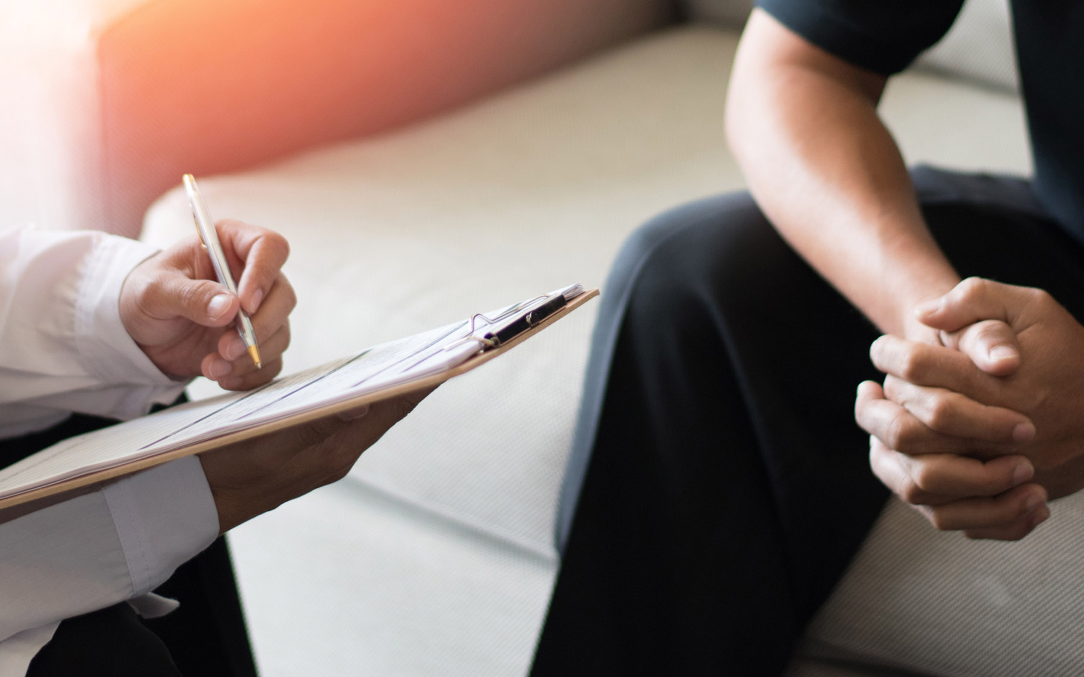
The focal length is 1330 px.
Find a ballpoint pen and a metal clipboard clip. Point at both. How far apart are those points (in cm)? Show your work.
Ballpoint pen: pixel (220, 261), depth: about 90.2 cm
Metal clipboard clip: pixel (513, 324), depth: about 73.5 cm
Offset across the image: about 20.7 cm
Depth offset = 90.2 - 73.5 = 16.7 cm
Distance = sqrt(offset across the image^2 + depth offset^2) = sqrt(20.7^2 + 16.7^2) = 26.6 cm
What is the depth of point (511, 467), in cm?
120.9
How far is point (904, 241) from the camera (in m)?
0.998
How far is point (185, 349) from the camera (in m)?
0.986
